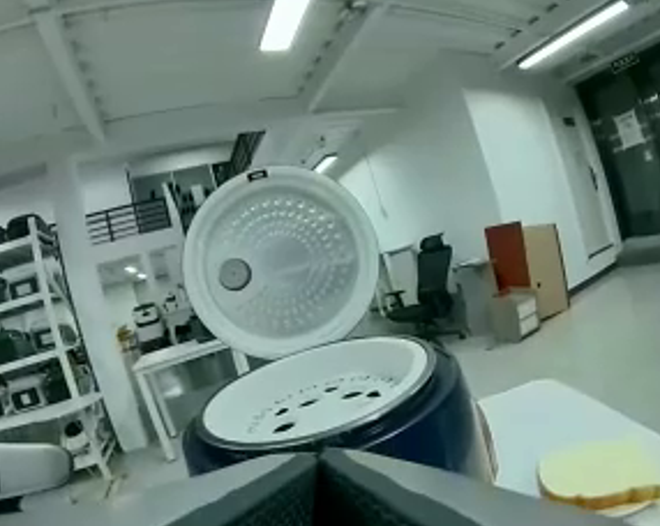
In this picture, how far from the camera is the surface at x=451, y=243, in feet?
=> 12.2
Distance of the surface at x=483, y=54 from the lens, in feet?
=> 11.1
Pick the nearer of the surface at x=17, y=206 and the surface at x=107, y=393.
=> surface at x=107, y=393
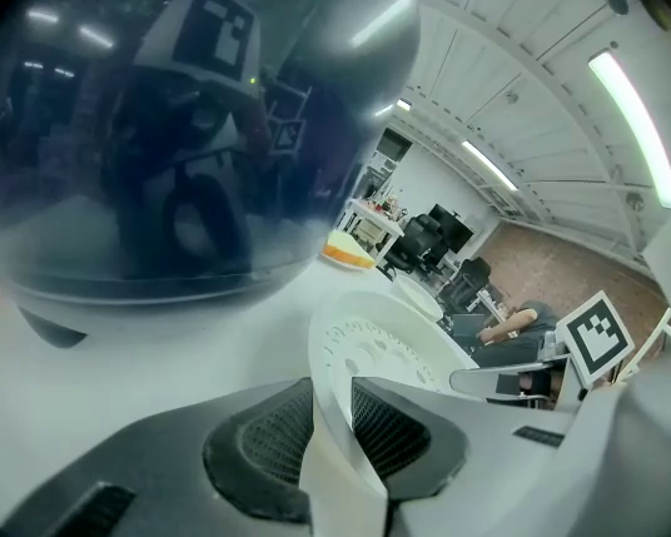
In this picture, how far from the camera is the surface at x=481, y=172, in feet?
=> 10.8
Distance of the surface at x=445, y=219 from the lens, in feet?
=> 13.9
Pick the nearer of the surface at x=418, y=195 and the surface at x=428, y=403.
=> surface at x=428, y=403
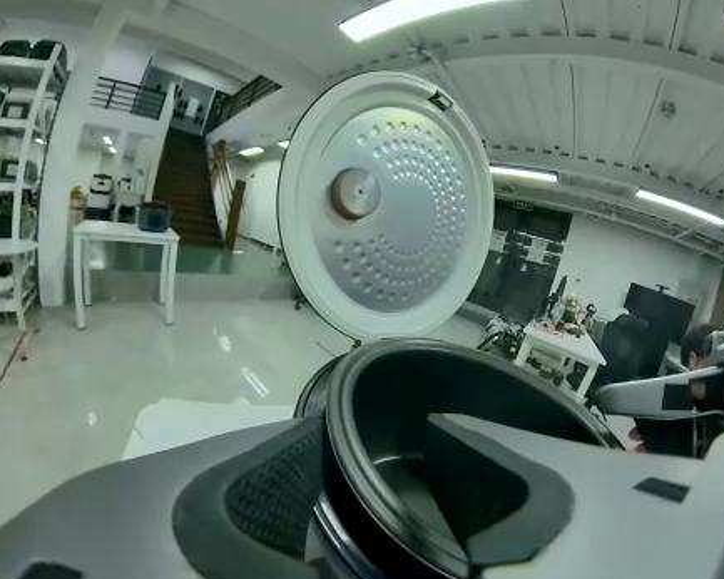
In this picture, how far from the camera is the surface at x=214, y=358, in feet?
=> 5.5
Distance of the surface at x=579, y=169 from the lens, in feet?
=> 8.0
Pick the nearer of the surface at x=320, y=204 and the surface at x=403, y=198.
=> surface at x=320, y=204
